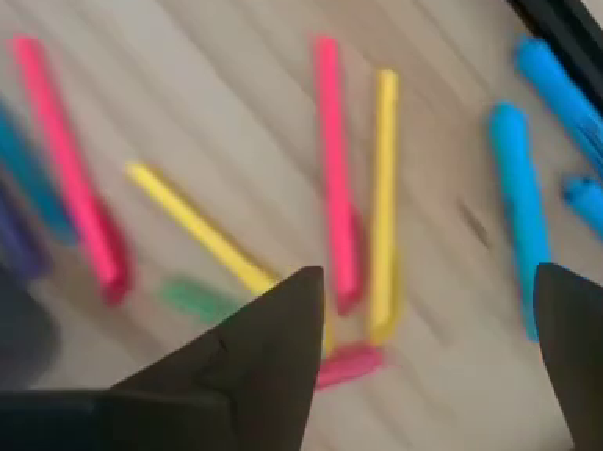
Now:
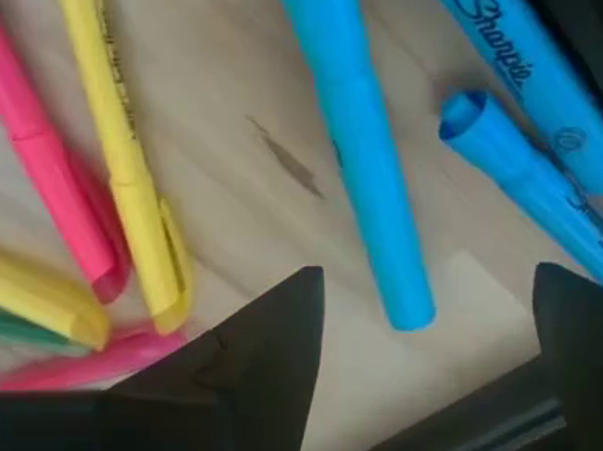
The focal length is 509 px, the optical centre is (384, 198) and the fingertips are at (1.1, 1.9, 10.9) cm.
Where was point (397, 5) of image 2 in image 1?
[541, 134]
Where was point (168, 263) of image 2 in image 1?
[390, 291]
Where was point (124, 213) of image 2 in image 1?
[374, 259]
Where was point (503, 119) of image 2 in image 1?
[600, 192]
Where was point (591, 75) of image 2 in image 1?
out of view
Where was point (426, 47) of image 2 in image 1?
[556, 156]
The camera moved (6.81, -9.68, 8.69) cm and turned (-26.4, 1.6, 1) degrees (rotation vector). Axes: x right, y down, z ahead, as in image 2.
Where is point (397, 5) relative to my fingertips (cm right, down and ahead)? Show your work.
Same point in image 1: (541, 134)
Lens distortion: small
With the camera's turn undone = (541, 134) rotated by (26.4, -1.6, -1) degrees = (550, -141)
Disparity in x = 550 - 397 = 153 px
Pixels from centre = 550 - 384 = 166 px
Depth = (focal length * move right - pixels from centre * move ahead) / disparity = (509 * 6.81 - 166 * 8.69) / 153 = (3466.29 - 1442.54) / 153 = 2023.75 / 153 = 13.2 cm
Right of the camera = (x - centre x) * depth / focal length = (397 - 384) * 13.2 / 509 = 0.3 cm
Down from the camera = (y - centre y) * depth / focal length = (5 - 198) * 13.2 / 509 = -5.0 cm
Offset = (right, down, depth) - fingertips = (0.3, -5.0, 13.2) - (1.1, 1.9, 10.9) = (-0.8, -6.9, 2.3) cm
Would closing now pinch that exact spot? no
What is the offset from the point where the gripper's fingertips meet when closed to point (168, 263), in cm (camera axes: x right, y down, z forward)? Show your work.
Same point in image 1: (390, 291)
Lens distortion: small
With the camera's turn undone = (390, 291) rotated by (26.4, -1.6, -1) degrees = (375, 52)
Disparity in y = 52 - 263 = -211 px
Pixels from centre = 52 - 198 = -146 px
Depth = (focal length * move down - pixels from centre * move ahead) / disparity = (509 * (-9.68) - (-146) * 8.69) / (-211) = (-4927.12 - (-1268.74)) / (-211) = -3658.38 / (-211) = 17.3 cm
Right of the camera = (x - centre x) * depth / focal length = (168 - 384) * 17.3 / 509 = -7.3 cm
Down from the camera = (y - centre y) * depth / focal length = (263 - 198) * 17.3 / 509 = 2.2 cm
Offset = (right, down, depth) - fingertips = (-7.3, 2.2, 17.3) - (1.1, 1.9, 10.9) = (-8.4, 0.3, 6.4) cm
Would closing now pinch that exact spot? no
